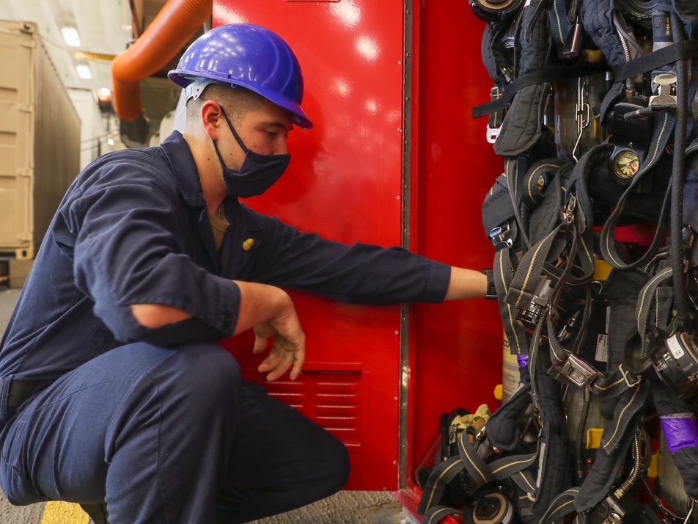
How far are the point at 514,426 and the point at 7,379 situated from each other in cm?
137

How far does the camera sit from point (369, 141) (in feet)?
6.05

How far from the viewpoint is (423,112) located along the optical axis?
1921mm

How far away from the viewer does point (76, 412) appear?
1.23 m

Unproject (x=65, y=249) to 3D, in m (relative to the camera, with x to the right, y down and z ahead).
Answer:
(-0.70, -0.03, 1.30)

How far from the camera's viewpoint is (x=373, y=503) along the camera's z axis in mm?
1913

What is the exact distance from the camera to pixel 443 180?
1.95 meters

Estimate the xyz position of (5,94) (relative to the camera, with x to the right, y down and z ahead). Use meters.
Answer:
(-3.83, -1.87, 5.86)

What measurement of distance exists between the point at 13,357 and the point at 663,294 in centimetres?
156

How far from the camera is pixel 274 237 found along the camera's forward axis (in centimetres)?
173

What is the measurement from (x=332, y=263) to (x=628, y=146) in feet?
2.92

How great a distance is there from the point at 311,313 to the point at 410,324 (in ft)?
1.16

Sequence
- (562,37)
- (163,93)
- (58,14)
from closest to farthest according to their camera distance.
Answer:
(562,37) < (163,93) < (58,14)

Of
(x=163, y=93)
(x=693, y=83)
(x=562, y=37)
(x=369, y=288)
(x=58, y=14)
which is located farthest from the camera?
(x=58, y=14)

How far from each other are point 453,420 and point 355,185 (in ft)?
2.91

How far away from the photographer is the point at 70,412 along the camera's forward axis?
124 cm

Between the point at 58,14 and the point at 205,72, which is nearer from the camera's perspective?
the point at 205,72

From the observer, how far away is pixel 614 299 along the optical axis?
131 centimetres

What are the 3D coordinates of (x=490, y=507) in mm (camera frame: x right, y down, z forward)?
(408, 706, 1530)

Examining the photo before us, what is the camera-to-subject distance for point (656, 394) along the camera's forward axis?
118 cm

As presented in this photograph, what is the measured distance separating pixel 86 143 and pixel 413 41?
609 inches

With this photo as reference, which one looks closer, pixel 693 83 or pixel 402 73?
pixel 693 83

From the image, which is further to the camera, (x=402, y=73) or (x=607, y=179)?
(x=402, y=73)
